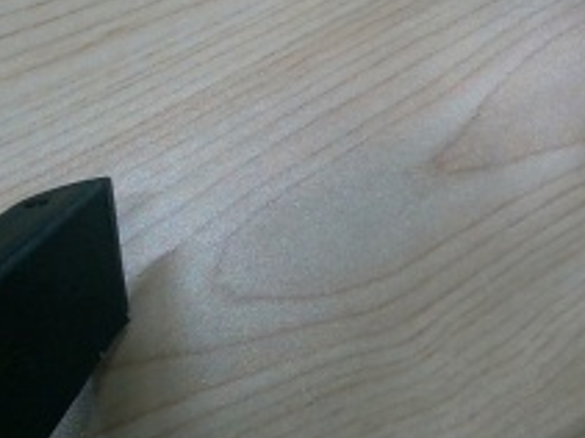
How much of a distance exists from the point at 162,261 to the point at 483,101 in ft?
0.23

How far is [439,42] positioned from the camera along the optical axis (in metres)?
0.12

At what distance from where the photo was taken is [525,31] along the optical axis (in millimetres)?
124

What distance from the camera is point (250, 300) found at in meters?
0.11

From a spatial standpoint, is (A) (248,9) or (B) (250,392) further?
(A) (248,9)

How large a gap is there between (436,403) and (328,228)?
0.04 meters

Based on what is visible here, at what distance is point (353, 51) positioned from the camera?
0.13m

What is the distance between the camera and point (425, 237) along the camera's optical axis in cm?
11.1

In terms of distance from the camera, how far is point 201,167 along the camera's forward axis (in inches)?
4.72

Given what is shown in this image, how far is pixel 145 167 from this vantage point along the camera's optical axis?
0.12m

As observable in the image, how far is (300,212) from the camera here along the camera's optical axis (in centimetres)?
11.5

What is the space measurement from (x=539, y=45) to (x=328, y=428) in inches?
3.46

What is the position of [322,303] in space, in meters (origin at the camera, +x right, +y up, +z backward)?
(0.006, -0.015, -0.109)

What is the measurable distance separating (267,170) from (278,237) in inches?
0.54

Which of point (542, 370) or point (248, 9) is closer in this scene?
point (542, 370)

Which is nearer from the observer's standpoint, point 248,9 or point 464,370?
point 464,370

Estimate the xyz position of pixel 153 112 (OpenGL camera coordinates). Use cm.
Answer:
(-2.8, 2.2, -12.5)

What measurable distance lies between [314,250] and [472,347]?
0.03 meters

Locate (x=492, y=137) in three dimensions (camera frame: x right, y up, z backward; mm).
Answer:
(40, 16, -116)

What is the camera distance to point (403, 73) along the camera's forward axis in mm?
123
